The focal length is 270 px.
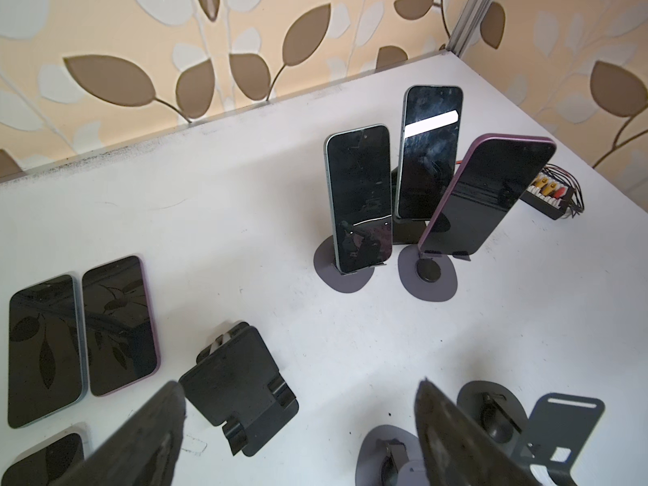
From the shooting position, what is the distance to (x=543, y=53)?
603mm

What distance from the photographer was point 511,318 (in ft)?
1.262

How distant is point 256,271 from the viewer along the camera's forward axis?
1.196 feet

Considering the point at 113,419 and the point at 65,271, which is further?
the point at 65,271

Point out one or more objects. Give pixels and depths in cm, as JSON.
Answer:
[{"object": "dark phone", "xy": [359, 197], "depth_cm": 29.5}, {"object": "empty black folding stand", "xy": [239, 391], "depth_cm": 22.8}]

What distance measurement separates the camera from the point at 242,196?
41.8cm

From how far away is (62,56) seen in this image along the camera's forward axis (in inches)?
13.09

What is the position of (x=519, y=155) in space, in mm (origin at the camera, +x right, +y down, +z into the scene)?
(168, -71, 252)

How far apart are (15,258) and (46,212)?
7.0 cm

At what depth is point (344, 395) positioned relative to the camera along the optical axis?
313 millimetres

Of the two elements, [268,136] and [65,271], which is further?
[268,136]

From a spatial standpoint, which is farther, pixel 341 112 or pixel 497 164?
pixel 341 112

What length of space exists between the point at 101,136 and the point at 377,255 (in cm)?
48.7

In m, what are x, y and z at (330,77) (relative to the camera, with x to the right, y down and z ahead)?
(0.010, -0.337, 0.593)

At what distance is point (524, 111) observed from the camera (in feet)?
2.188

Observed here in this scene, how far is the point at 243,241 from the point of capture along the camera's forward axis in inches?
15.04

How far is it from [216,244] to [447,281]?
0.328 m

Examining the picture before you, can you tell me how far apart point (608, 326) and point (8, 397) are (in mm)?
728
